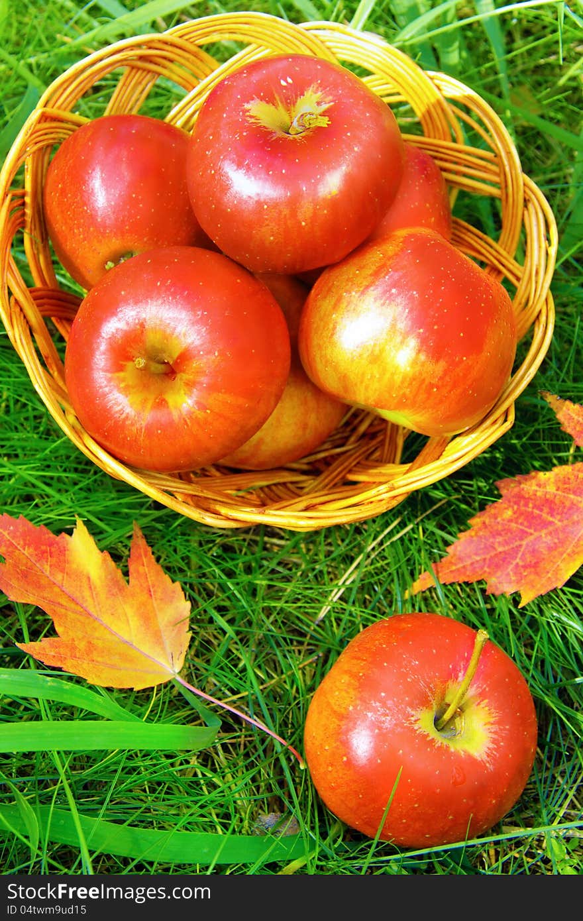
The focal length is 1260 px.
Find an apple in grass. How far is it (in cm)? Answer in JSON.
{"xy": [420, 732], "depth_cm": 39.8}
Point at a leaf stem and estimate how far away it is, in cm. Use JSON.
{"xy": [241, 717], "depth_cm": 45.0}
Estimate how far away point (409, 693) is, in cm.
40.2
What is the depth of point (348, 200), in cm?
43.2
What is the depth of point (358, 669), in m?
0.413
